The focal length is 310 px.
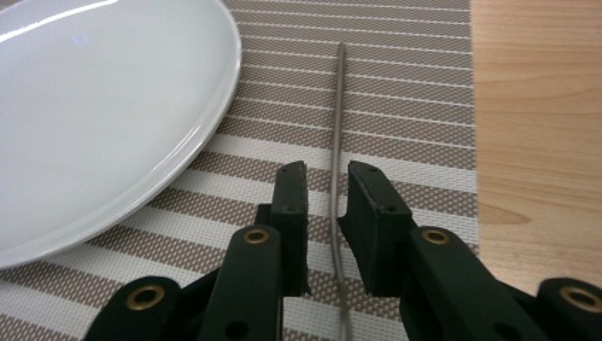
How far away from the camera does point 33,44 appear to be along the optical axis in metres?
0.206

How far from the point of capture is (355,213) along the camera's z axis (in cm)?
9.0

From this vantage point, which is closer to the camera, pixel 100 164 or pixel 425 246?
pixel 425 246

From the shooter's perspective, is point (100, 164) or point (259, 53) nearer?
point (100, 164)

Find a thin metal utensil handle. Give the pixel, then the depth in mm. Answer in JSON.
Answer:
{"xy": [338, 107], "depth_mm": 158}

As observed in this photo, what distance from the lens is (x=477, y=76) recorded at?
16.2 centimetres

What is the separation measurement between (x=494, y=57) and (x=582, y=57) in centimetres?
4.2

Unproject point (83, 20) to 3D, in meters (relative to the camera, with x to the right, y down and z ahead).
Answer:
(-0.151, -0.104, 0.212)

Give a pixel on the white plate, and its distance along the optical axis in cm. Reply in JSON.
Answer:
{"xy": [92, 107], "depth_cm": 17.4}

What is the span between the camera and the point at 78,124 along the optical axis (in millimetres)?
168

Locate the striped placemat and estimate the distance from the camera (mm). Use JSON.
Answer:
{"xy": [398, 64], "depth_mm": 171}

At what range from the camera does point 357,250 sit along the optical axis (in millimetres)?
89

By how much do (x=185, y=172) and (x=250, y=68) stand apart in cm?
7.3

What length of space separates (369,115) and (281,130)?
1.78 inches

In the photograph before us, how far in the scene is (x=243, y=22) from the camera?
204 mm

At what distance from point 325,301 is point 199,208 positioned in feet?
0.226

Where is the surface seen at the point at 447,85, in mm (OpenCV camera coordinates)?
(77, -44, 160)

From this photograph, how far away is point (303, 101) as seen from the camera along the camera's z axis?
165 millimetres

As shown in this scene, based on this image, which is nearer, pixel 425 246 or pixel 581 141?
pixel 425 246

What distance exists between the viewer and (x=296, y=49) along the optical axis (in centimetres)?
18.6
